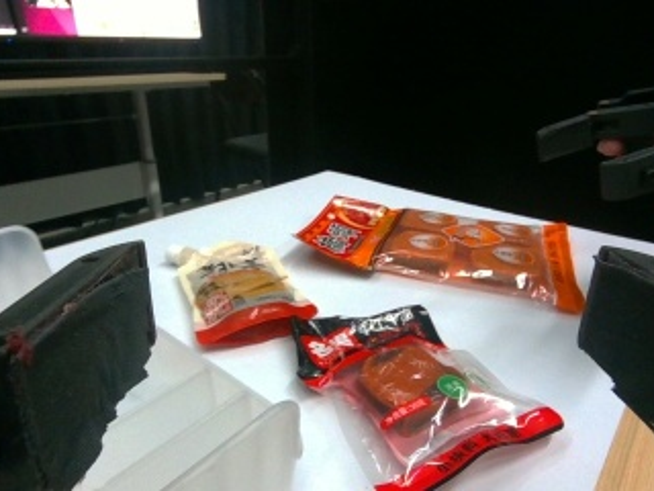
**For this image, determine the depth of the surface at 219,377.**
Approx. 20.4 centimetres.

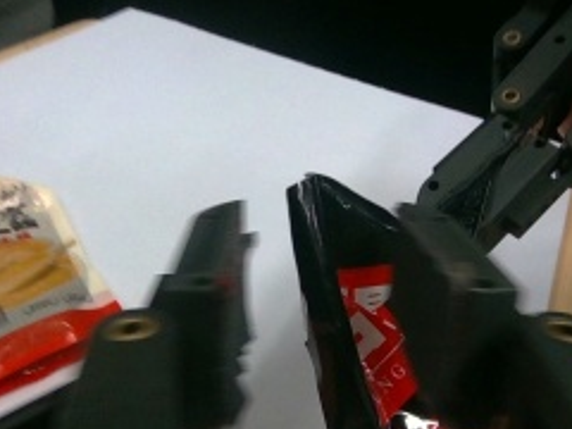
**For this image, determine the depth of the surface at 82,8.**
Approx. 144.5 centimetres.

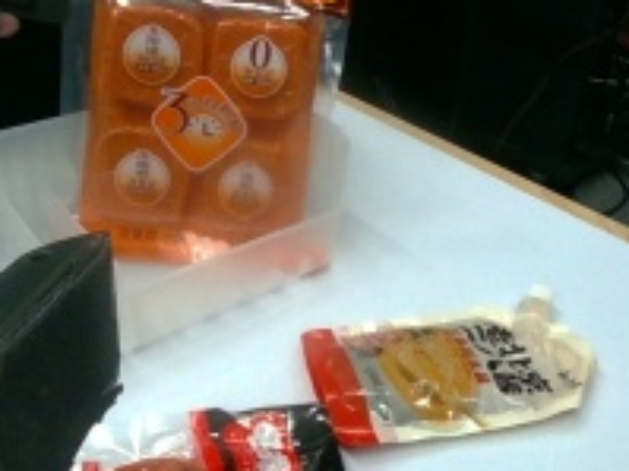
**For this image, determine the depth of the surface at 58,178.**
Approx. 45.6 centimetres.

